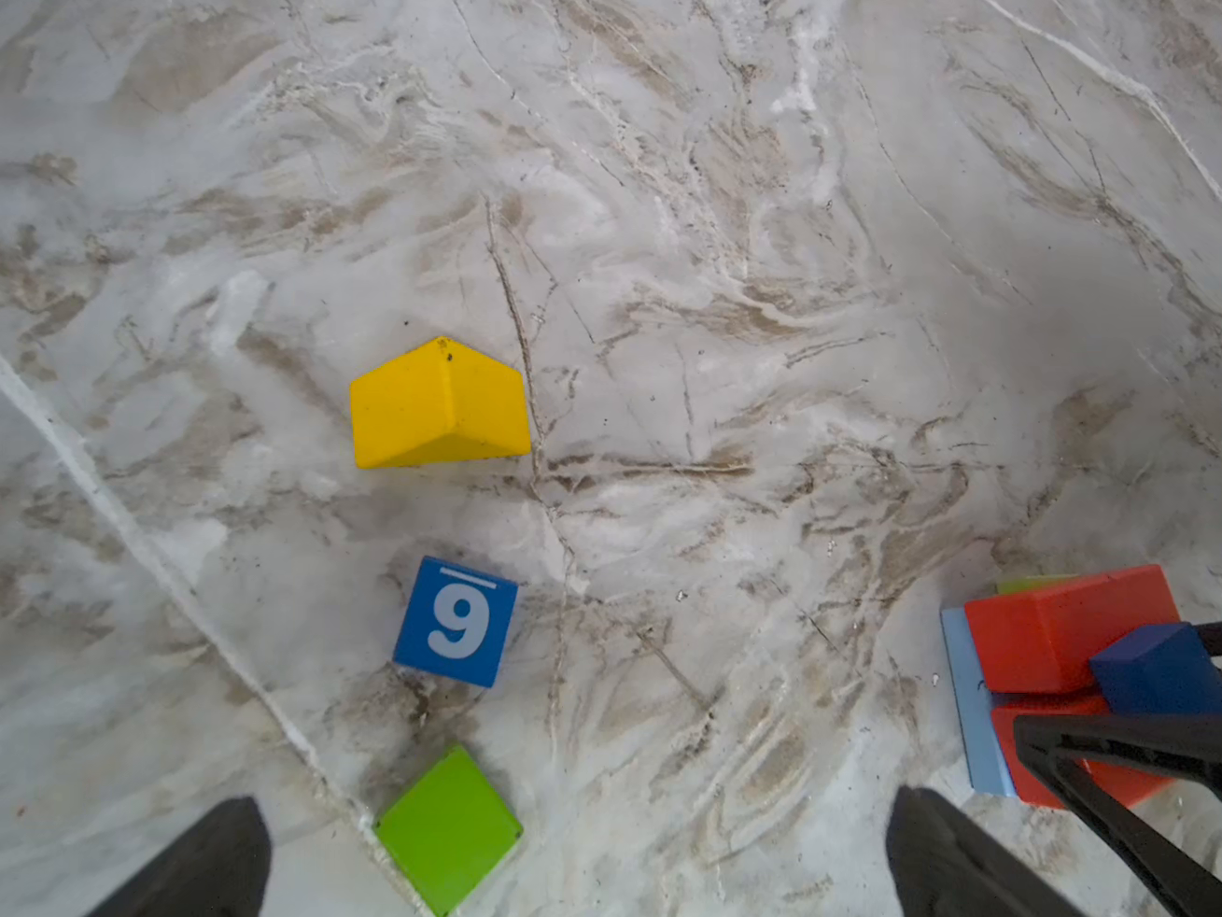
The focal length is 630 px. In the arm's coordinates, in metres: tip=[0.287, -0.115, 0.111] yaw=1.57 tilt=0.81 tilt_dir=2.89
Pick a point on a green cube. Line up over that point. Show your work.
Green cube: pixel (447, 831)
Where the gripper would land: (489, 769)
Offset right in the image ≈ -0.013 m
Offset up in the image ≈ -0.013 m
Image right, in the arm's axes = (cos(yaw), sin(yaw)) = (cos(1.57), sin(1.57)) = (0.001, 1.000)
Image up, in the arm's axes = (-sin(yaw), cos(yaw)) = (-1.000, 0.001)
Move = offset right × image right + offset up × image up = -0.013 × (0.001, 1.000) + (-0.013) × (-1.000, 0.001) = (0.013, -0.013) m
New position = tip + move = (0.287, -0.115) + (0.013, -0.013) = (0.300, -0.128) m
Distance to move = √(0.013² + (-0.013)²) = 0.018 m
Lined up before the move (within 0.02 m)? 0.018 < 0.02, so yes
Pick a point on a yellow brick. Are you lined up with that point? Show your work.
Yellow brick: pixel (441, 403)
Where the gripper would land: (489, 769)
Offset right in the image ≈ -0.023 m
Offset up in the image ≈ 0.097 m
Image right, in the arm's axes = (cos(yaw), sin(yaw)) = (cos(1.57), sin(1.57)) = (0.001, 1.000)
Image up, in the arm's axes = (-sin(yaw), cos(yaw)) = (-1.000, 0.001)
Move = offset right × image right + offset up × image up = -0.023 × (0.001, 1.000) + 0.097 × (-1.000, 0.001) = (-0.097, -0.023) m
New position = tip + move = (0.287, -0.115) + (-0.097, -0.023) = (0.190, -0.138) m
Distance to move = √((-0.097)² + (-0.023)²) = 0.100 m
Lined up (within 0.02 m)? 0.100 ≥ 0.02, so no
